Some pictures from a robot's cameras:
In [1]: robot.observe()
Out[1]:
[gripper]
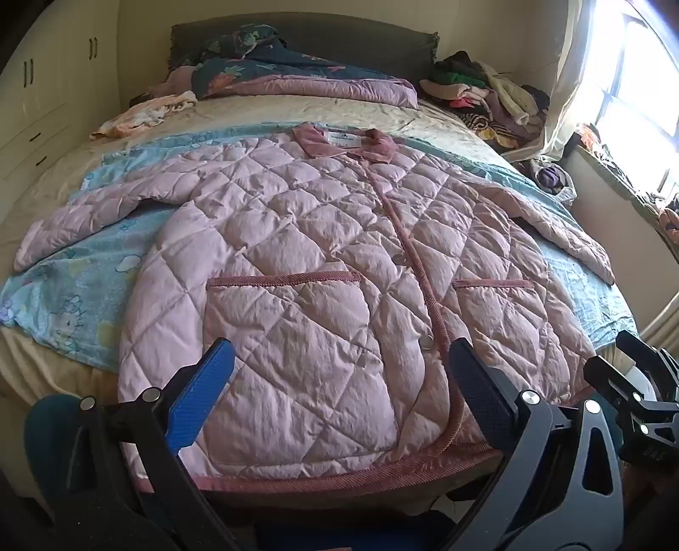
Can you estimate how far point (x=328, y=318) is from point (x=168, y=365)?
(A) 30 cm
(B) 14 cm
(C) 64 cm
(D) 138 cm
B
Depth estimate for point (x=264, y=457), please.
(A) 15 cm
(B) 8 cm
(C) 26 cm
A
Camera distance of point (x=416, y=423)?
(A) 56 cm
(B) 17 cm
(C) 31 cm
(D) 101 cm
B
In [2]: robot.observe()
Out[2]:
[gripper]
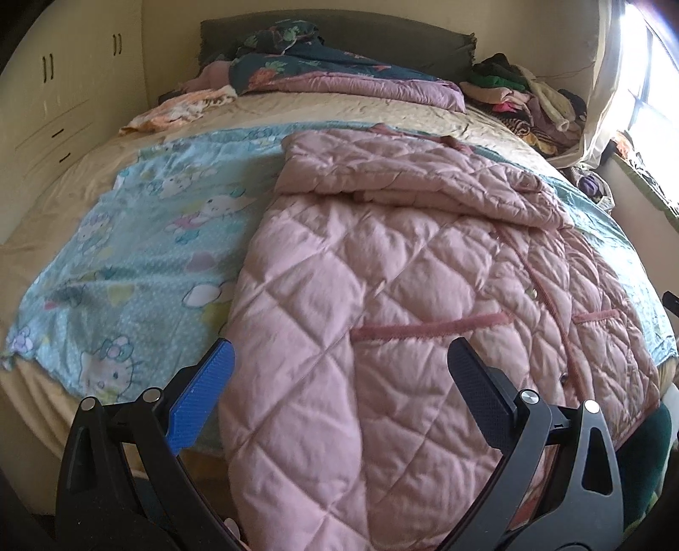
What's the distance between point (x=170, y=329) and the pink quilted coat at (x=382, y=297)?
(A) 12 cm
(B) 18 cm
B
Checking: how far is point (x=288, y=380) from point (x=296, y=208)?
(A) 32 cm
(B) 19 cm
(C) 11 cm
B
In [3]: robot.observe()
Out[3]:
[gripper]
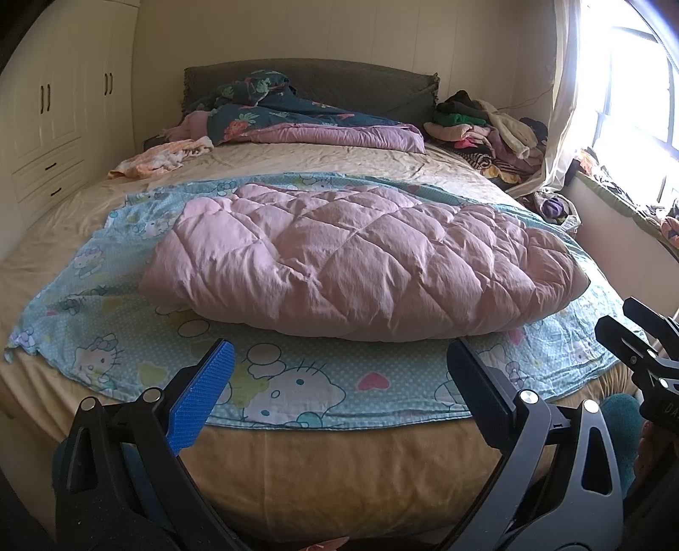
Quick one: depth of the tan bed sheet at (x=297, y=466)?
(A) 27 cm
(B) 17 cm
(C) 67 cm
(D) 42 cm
B
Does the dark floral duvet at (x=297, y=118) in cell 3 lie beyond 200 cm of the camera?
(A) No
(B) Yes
A
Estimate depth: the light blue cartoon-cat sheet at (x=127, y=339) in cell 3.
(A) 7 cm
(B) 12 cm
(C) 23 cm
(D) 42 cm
C
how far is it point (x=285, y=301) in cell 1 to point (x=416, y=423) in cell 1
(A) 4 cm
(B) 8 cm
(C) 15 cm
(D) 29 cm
C
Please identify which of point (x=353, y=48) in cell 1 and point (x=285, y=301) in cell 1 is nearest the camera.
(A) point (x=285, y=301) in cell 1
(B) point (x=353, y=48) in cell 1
A
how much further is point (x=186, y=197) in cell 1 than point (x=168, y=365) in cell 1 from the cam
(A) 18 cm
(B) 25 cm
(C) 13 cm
A
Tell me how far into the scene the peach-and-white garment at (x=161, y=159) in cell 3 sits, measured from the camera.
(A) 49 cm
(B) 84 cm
B
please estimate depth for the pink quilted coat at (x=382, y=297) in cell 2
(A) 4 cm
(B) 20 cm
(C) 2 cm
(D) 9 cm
B
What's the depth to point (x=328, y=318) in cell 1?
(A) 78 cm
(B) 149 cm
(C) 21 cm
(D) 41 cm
C
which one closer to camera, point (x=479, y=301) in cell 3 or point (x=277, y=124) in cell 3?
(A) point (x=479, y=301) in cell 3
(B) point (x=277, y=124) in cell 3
A
